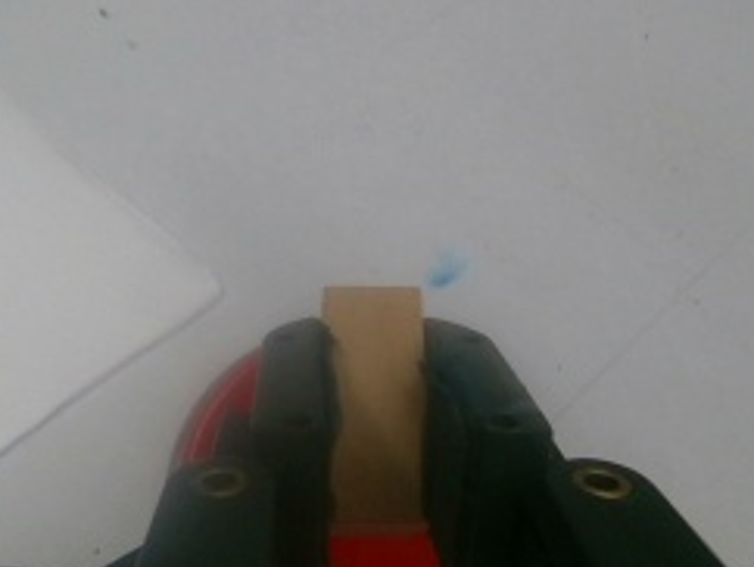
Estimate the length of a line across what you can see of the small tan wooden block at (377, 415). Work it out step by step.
True span: about 3.7 cm
Edges: (373, 289), (382, 532)
Apparent span = sqrt((382 - 373)^2 + (532 - 289)^2) = 243 px
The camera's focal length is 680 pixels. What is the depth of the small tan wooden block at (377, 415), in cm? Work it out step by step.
Distance from the camera = focal length * true span / apparent span = 680 * 3.7 / 243 = 10.4 cm
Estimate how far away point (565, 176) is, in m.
0.200
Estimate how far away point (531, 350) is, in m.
0.171
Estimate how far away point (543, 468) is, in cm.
7.6
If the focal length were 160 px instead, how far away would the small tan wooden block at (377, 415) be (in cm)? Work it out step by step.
Distance from the camera = focal length * true span / apparent span = 160 * 3.7 / 243 = 2.4 cm
